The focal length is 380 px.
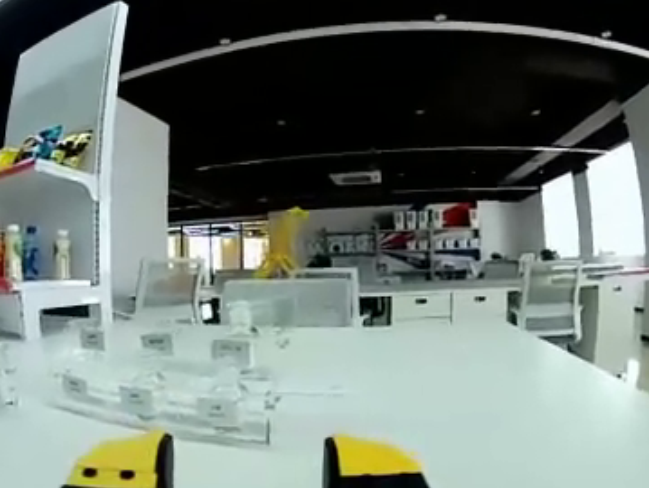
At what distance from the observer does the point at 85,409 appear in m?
0.408

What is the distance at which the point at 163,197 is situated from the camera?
12.170ft

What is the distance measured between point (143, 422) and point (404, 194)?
5728mm

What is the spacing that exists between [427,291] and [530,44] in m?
2.453

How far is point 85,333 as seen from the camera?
480 mm

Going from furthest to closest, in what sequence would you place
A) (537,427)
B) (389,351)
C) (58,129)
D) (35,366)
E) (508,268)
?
1. (508,268)
2. (58,129)
3. (389,351)
4. (35,366)
5. (537,427)

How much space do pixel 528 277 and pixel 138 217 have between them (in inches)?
130.29

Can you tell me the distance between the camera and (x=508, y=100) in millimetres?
3781

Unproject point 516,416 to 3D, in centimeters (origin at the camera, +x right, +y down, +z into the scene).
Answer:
(25.9, 21.5, 41.2)

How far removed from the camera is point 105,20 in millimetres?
1201

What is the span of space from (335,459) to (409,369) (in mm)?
636

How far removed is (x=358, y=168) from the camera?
18.370 ft

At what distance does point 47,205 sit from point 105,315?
492 millimetres

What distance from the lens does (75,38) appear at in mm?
1232

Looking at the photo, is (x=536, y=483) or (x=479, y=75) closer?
(x=536, y=483)

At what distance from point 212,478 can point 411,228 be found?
5.616 m

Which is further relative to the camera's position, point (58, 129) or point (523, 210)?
point (523, 210)

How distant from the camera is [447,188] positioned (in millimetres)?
5667

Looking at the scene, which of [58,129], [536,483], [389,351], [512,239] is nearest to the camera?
[536,483]

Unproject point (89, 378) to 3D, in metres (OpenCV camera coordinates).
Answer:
(-0.318, 0.189, 0.429)

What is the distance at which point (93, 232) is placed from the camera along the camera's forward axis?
1137 mm

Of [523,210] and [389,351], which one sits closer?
[389,351]

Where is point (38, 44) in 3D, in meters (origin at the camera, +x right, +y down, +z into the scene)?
(-1.344, -1.026, 1.287)
